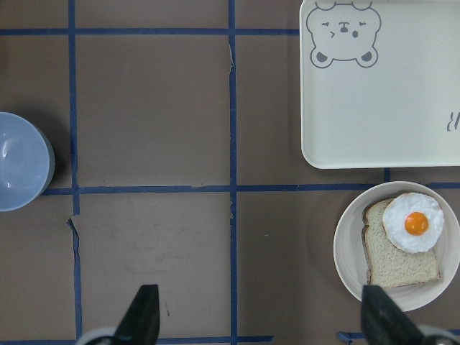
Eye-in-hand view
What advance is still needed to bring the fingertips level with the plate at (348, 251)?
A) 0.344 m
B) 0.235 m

A

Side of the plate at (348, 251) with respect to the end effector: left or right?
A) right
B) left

A

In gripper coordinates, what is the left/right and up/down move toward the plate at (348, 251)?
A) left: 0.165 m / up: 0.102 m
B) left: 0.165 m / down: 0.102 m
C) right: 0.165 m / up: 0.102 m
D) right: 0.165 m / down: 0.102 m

D

